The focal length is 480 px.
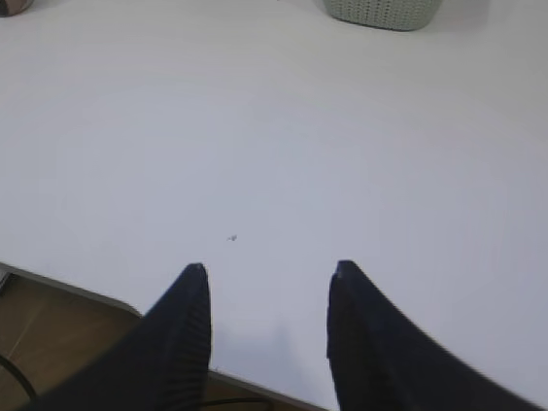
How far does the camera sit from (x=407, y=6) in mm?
491

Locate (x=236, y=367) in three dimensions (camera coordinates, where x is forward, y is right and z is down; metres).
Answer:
(0.323, -0.025, 0.106)

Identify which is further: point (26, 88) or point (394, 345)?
point (26, 88)

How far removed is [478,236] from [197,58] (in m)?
0.329

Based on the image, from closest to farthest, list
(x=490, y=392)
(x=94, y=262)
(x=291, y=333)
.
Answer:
(x=490, y=392) < (x=291, y=333) < (x=94, y=262)

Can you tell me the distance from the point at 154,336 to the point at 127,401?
0.061 ft

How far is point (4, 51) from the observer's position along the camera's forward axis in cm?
51.7

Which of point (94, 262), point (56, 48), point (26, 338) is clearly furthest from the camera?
point (26, 338)

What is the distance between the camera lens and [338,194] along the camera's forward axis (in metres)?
0.399

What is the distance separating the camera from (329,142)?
1.418ft

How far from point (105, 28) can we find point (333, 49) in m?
0.262

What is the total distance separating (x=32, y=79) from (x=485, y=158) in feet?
1.477

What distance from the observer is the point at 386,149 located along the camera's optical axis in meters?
0.426

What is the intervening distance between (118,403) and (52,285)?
1.121 ft

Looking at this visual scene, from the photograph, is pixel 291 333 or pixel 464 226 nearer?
pixel 291 333

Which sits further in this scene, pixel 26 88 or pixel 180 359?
pixel 26 88

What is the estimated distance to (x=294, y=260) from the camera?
1.197 ft

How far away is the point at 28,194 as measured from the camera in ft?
1.329

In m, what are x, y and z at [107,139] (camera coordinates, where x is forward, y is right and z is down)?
(0.439, -0.155, -0.061)

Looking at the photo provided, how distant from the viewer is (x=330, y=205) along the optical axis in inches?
15.46

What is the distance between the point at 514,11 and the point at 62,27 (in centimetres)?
52.2

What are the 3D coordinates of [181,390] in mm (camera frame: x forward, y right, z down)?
(89, -17, 33)

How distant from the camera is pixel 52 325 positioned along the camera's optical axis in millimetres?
1088
